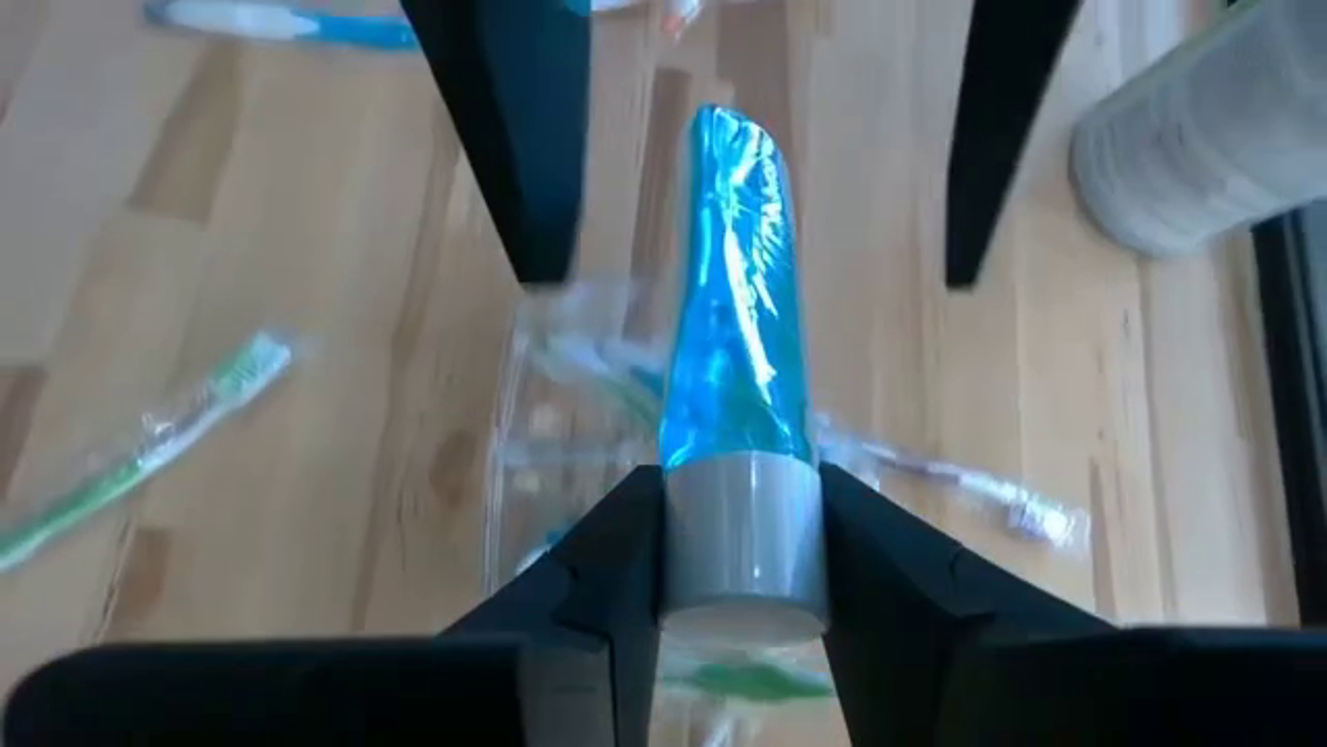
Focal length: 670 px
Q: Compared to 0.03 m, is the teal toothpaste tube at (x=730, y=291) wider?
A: Nope.
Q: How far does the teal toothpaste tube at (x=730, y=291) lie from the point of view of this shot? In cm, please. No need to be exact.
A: About 10 cm.
